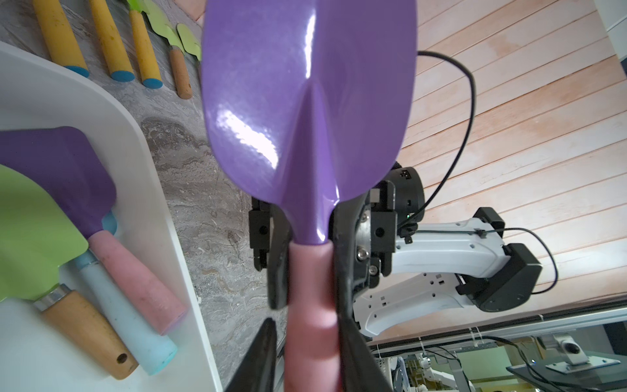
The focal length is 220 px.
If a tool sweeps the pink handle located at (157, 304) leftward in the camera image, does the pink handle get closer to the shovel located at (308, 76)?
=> No.
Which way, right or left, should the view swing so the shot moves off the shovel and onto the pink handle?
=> Left.
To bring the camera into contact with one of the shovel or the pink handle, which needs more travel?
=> The pink handle.
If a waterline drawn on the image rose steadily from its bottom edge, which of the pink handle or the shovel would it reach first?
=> The pink handle.
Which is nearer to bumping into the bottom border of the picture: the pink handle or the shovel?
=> The pink handle.
